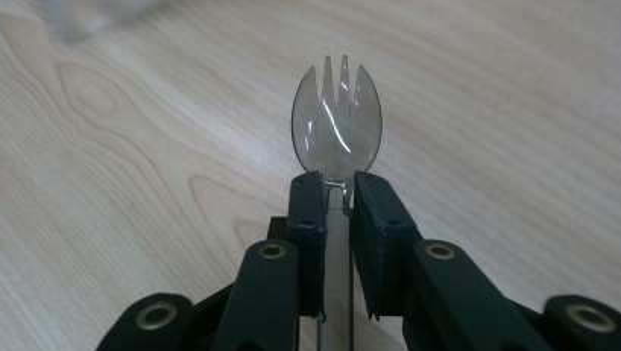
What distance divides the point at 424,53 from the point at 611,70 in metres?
0.08

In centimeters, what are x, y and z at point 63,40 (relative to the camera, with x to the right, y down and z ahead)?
(-13.0, -7.1, 17.2)

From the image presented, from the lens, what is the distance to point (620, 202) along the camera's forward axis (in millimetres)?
125

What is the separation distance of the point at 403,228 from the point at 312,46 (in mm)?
117

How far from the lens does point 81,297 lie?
0.12 metres

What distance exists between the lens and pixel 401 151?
0.14 meters

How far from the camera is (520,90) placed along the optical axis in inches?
5.69

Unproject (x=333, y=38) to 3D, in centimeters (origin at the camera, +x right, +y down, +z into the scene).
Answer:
(1.1, -6.6, 16.0)

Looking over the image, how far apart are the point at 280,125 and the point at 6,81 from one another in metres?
0.14

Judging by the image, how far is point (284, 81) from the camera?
0.502 ft

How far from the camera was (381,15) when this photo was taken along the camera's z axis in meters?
0.16

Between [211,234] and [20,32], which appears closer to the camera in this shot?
[211,234]

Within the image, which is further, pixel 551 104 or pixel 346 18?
pixel 346 18

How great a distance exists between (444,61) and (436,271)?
121 millimetres

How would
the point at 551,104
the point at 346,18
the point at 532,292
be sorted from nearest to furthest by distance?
1. the point at 532,292
2. the point at 551,104
3. the point at 346,18

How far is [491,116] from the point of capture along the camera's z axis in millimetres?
141

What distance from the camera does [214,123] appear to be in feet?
0.48
